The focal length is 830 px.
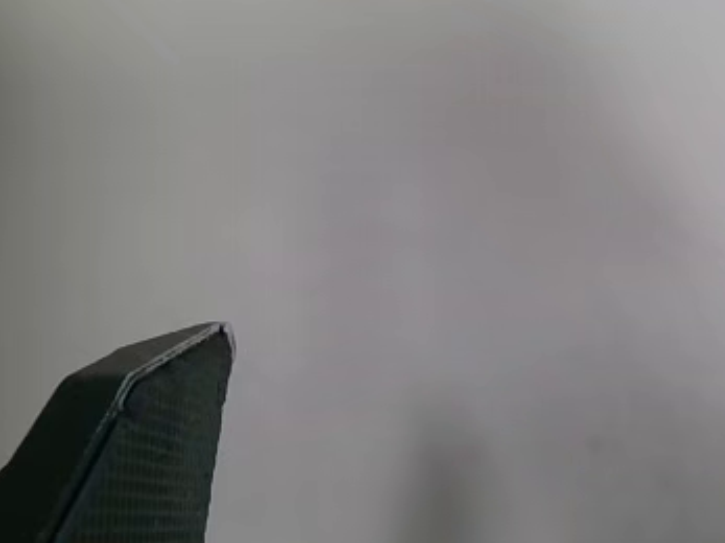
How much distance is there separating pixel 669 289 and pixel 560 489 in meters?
0.061

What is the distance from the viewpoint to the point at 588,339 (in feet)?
0.602

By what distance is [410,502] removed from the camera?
15.8 centimetres

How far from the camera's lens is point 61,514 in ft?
0.204

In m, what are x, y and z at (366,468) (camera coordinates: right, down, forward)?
(0.001, 0.039, 0.162)

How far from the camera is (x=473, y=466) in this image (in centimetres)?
16.4

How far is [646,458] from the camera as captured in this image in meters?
0.162

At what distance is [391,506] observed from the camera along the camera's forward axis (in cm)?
15.7

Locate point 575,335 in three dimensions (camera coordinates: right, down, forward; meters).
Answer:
(0.049, 0.015, 0.184)

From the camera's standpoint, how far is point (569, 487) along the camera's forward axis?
160 millimetres

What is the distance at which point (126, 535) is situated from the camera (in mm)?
71

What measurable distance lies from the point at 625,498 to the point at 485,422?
0.032 m

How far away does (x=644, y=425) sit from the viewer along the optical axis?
0.167m

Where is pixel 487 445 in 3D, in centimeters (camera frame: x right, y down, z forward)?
(2.6, 3.6, 16.7)
